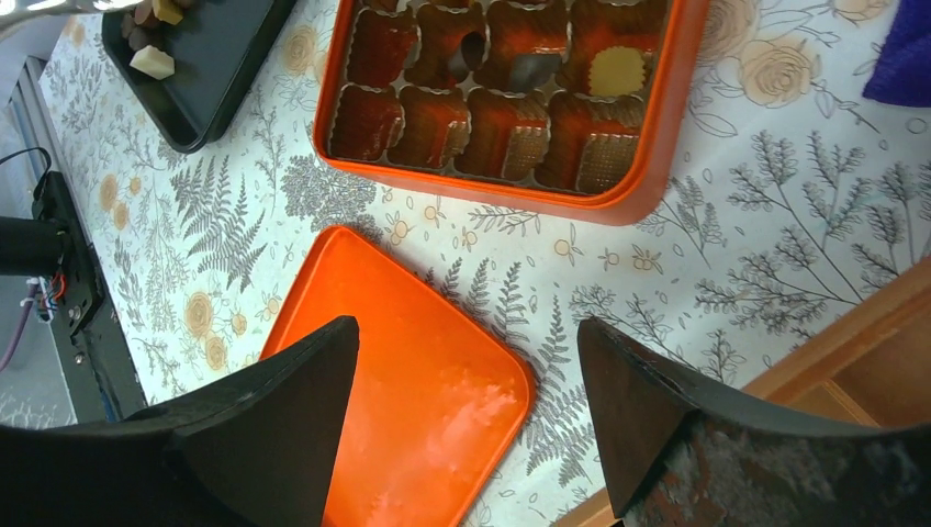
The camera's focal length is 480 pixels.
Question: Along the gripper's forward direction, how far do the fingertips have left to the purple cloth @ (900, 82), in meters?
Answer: 0.083m

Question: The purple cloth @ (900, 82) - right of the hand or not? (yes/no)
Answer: yes

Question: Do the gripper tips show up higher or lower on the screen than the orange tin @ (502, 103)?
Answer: lower

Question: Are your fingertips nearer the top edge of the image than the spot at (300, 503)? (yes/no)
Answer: yes

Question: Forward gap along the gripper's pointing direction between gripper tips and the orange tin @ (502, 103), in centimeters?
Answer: 13.8cm

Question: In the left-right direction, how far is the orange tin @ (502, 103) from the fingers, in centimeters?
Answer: 1.7cm to the right

